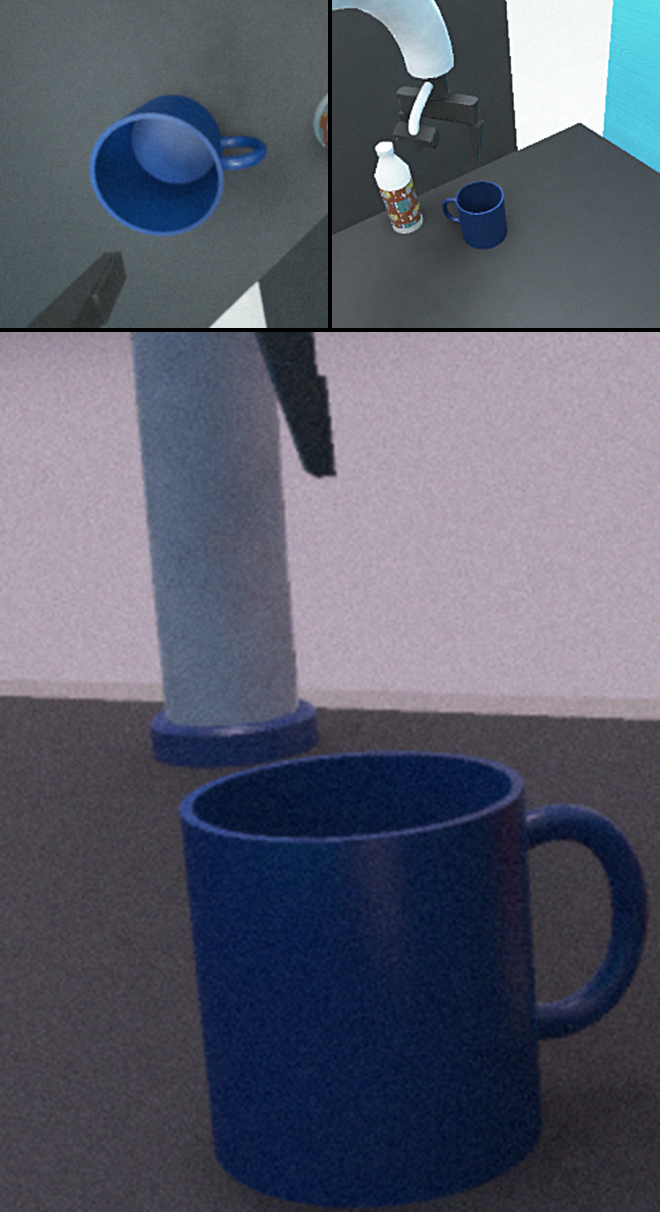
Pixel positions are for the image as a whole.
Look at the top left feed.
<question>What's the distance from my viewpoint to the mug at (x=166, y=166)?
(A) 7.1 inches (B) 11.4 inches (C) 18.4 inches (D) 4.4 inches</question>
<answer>B</answer>
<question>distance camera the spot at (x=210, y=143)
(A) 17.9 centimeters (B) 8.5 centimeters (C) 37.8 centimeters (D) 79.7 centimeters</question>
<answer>A</answer>
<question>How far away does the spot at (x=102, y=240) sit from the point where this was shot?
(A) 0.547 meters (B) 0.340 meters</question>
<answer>B</answer>
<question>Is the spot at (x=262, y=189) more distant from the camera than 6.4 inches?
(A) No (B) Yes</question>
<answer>B</answer>
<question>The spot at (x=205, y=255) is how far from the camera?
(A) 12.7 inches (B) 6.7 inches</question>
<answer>A</answer>
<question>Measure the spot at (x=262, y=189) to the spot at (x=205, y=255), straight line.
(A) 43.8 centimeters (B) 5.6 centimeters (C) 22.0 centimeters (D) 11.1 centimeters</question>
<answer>D</answer>
